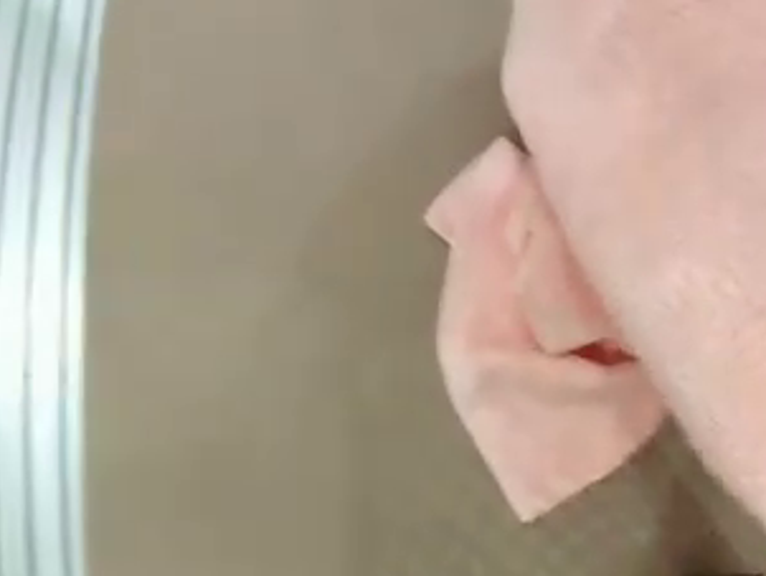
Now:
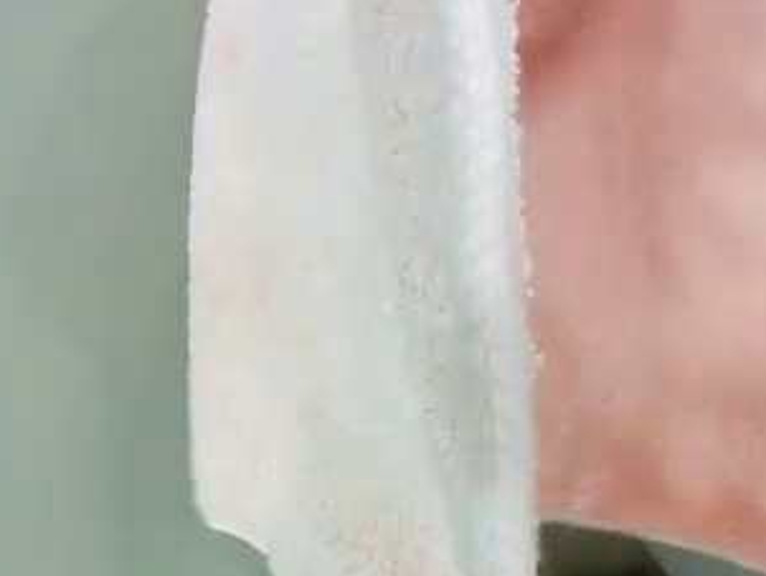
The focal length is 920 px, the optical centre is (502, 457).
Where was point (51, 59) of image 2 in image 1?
[308, 162]
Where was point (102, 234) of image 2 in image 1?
[347, 297]
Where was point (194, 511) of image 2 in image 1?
[409, 520]
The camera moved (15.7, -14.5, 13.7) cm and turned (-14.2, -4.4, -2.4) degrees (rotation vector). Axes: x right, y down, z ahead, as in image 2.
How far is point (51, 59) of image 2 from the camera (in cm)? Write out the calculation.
In image 1: (308, 162)
Lens distortion: too large to triangulate
Estimated depth ≈ 41.1 cm
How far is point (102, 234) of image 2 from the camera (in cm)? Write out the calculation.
In image 1: (347, 297)
Lens distortion: too large to triangulate
Estimated depth ≈ 44.2 cm
